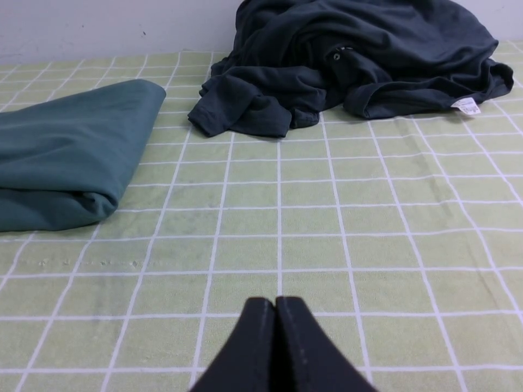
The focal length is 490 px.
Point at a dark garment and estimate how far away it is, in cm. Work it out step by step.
Pixel: (382, 56)
Opposite edges: (211, 68), (510, 68)
Span in pixels = 510 - 211 = 299 px
True span: about 35.3 cm
Distance from the camera = focal length * true span / span in pixels = 490 * 35.3 / 299 = 57.8 cm
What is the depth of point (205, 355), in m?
0.304
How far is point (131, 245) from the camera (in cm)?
39.5
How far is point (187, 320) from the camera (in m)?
0.327
